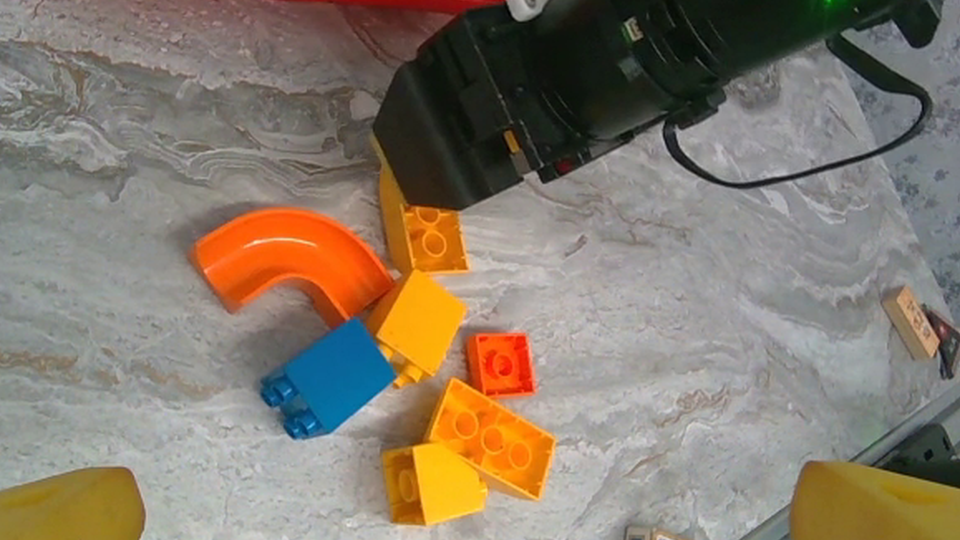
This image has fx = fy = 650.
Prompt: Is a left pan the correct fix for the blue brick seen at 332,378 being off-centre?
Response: Yes

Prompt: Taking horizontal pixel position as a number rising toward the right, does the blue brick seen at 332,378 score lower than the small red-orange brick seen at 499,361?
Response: Yes

